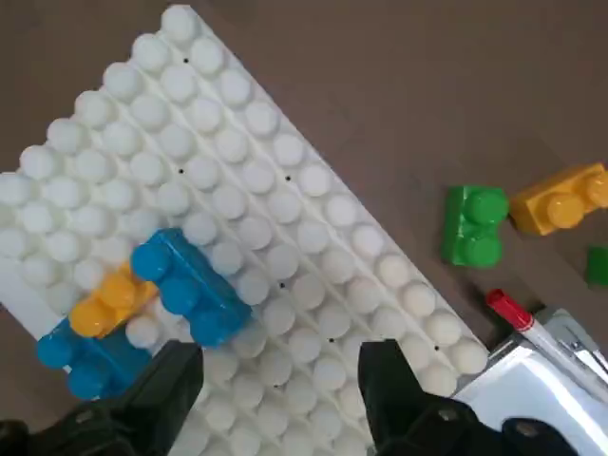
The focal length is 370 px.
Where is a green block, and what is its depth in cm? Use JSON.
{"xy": [471, 224], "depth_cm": 27.7}
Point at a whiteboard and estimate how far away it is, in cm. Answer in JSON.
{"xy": [533, 393], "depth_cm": 30.4}
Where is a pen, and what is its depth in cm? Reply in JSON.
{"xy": [526, 329], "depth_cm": 27.4}
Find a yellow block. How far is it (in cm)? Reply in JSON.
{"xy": [561, 200], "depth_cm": 26.2}
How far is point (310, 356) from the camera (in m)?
0.30
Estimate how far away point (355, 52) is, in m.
0.31
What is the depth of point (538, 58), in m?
0.30
